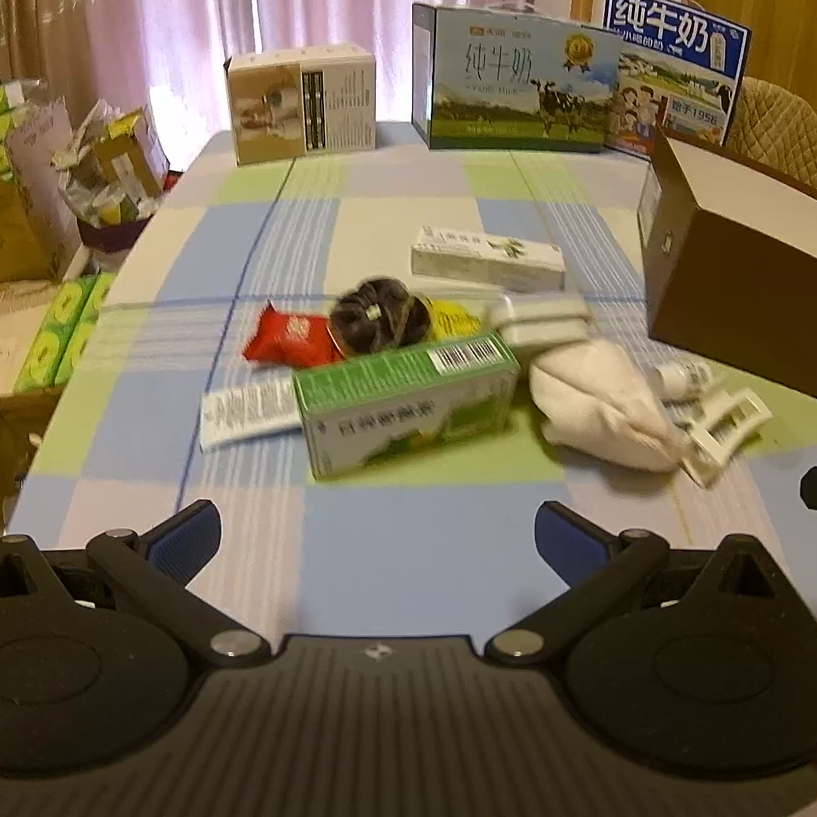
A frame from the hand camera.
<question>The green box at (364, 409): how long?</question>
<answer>close to 115 millimetres</answer>
